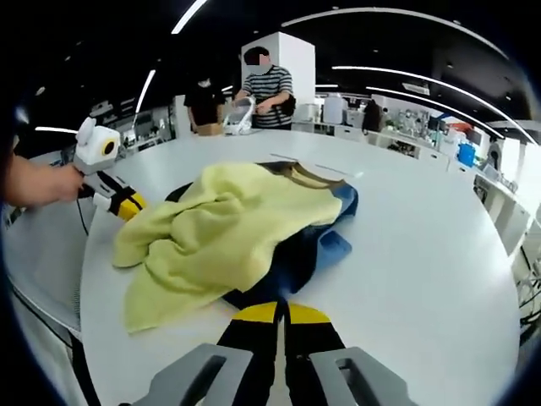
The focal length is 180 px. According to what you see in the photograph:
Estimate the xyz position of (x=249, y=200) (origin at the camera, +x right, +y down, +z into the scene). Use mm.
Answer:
(-40, -27, 260)

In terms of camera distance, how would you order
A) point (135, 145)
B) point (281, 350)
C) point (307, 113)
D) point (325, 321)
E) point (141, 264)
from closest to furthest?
1. point (325, 321)
2. point (281, 350)
3. point (141, 264)
4. point (307, 113)
5. point (135, 145)

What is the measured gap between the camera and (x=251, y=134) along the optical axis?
107.0 centimetres

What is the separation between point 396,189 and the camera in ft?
1.08

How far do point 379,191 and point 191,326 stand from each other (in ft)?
1.22

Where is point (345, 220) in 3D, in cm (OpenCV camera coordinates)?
(9.5, 0.1, 23.8)

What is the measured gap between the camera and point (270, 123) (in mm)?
1444

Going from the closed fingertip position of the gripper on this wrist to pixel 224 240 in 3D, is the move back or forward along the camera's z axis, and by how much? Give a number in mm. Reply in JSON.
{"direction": "forward", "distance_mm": 22}

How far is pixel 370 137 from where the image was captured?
2044 millimetres

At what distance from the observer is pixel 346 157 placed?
0.53 meters

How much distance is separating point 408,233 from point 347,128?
2241 millimetres

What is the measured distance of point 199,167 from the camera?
475 mm

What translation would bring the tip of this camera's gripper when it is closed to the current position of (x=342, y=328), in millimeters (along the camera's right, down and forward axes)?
(40, 30, -13)

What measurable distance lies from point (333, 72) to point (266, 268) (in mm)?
6459

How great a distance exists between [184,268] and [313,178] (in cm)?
29.2

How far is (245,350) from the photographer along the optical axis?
5.6cm

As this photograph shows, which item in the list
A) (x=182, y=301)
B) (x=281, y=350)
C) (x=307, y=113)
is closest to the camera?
(x=281, y=350)

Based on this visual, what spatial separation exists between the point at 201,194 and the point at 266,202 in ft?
0.31

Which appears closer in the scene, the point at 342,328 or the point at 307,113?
the point at 342,328

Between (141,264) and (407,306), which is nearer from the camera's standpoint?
(407,306)

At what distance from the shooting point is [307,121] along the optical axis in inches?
93.20

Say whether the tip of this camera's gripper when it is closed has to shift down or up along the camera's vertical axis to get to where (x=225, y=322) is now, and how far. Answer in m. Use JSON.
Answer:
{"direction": "down", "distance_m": 0.026}

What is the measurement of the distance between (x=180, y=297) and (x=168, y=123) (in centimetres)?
602.5

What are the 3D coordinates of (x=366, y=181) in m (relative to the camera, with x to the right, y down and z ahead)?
(0.201, -0.086, 0.363)

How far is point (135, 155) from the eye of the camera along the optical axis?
1.05 meters

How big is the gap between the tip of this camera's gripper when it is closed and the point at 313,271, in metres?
0.03
